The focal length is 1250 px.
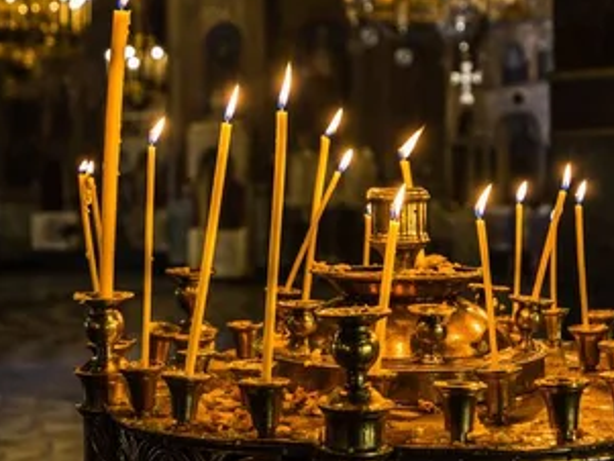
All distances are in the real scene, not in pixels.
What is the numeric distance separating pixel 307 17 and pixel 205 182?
3.56 meters

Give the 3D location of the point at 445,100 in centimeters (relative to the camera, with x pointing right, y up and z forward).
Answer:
(244, 229, 2217)

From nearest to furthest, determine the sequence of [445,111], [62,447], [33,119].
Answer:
[62,447] → [445,111] → [33,119]

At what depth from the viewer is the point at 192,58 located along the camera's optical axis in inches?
892

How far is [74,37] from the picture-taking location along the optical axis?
58.6 feet

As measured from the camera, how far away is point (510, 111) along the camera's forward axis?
2544cm

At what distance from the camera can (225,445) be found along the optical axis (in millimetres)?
1593

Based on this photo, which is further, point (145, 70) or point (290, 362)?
point (145, 70)

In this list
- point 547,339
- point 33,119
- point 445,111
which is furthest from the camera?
point 33,119

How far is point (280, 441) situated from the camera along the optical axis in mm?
1578

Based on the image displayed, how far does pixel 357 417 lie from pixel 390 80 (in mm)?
20328

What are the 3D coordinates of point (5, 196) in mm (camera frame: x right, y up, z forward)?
(-6260, 697, 25658)

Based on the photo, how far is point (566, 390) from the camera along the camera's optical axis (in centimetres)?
160

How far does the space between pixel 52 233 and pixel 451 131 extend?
881 cm

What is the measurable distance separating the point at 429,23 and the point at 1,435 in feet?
34.8

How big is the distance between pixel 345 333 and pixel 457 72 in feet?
68.1

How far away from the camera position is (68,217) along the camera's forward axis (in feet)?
85.3

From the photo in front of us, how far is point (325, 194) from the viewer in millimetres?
1897

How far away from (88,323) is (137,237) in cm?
2419

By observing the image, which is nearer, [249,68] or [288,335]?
[288,335]

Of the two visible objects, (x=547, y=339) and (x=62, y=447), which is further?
(x=62, y=447)

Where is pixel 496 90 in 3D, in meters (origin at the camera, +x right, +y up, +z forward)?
(3.85, 2.85, 25.61)

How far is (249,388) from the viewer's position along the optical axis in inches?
62.8
